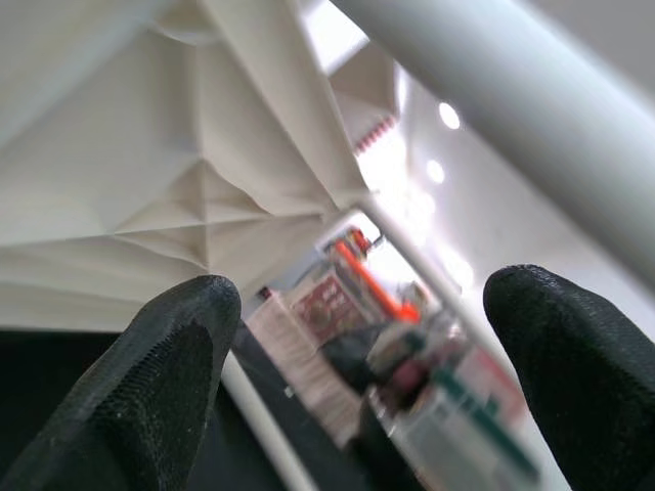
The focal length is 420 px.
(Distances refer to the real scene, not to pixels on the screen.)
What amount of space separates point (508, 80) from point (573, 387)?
96mm

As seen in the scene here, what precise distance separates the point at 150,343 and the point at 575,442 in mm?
72

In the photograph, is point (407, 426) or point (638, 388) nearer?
point (638, 388)

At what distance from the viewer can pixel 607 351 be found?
62 millimetres

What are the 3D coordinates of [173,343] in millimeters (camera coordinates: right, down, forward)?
(-25, 17, 67)

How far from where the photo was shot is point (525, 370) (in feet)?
0.278

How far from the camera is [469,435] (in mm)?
892

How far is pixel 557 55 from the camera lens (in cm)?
12.6

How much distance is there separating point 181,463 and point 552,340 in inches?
2.77

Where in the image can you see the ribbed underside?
(155, 184)

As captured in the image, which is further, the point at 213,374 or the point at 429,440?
the point at 429,440

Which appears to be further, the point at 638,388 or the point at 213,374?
the point at 213,374

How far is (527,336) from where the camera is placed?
8.4 centimetres

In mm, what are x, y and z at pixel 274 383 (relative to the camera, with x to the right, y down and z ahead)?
(-107, 287, 836)

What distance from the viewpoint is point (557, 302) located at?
7.6cm

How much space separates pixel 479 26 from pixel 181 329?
0.416ft

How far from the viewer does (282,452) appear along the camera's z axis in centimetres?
57.9

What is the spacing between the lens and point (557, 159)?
12.3cm
